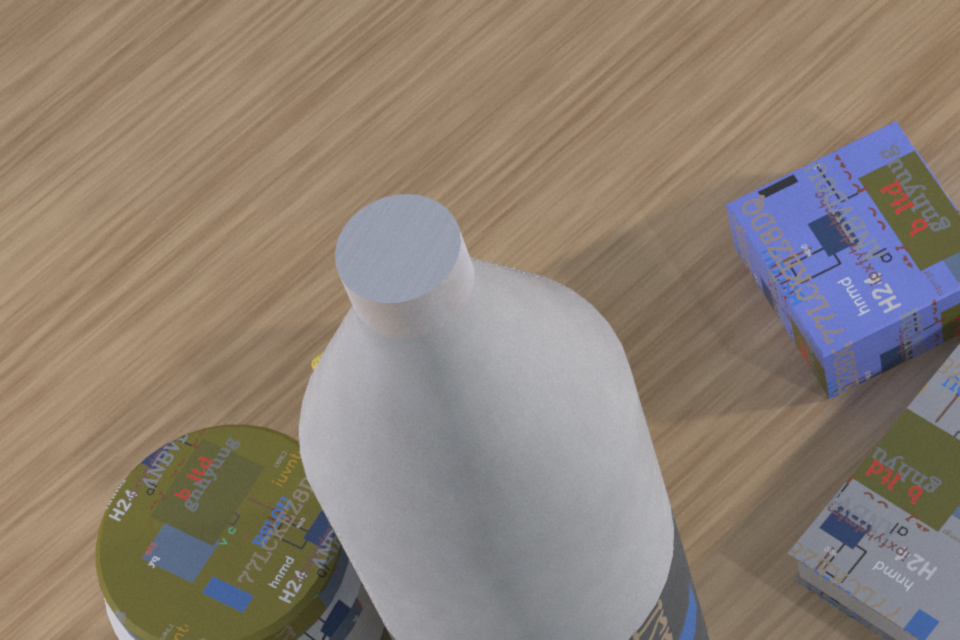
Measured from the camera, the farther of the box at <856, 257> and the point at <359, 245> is the box at <856, 257>.
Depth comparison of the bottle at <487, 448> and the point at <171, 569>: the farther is the point at <171, 569>.
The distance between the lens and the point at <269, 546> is 791 mm.
